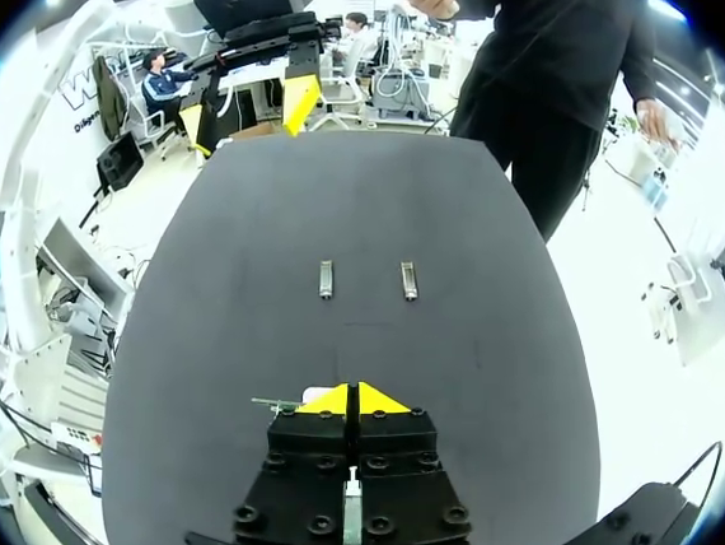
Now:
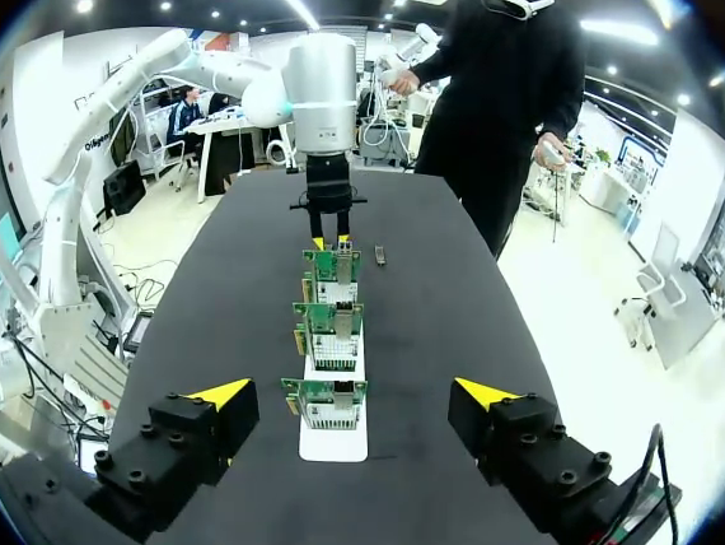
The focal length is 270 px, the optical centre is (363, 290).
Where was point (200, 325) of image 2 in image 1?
[160, 398]
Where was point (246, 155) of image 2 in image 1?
[246, 113]
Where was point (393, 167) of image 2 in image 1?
[411, 119]
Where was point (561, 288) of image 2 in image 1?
[592, 265]
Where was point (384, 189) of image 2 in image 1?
[409, 159]
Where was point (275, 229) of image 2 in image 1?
[252, 233]
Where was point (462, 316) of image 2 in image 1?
[521, 389]
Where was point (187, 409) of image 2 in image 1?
on the gripper
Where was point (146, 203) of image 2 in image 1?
[144, 174]
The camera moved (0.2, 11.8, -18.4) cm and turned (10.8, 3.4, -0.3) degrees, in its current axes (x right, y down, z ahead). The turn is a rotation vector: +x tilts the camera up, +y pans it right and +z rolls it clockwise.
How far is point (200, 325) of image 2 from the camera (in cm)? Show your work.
In image 1: (160, 398)
Lens distortion: too large to triangulate
Estimated depth ≈ 38.2 cm
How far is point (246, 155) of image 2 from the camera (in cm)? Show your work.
In image 1: (246, 113)
Lens distortion: too large to triangulate
Estimated depth ≈ 225.5 cm
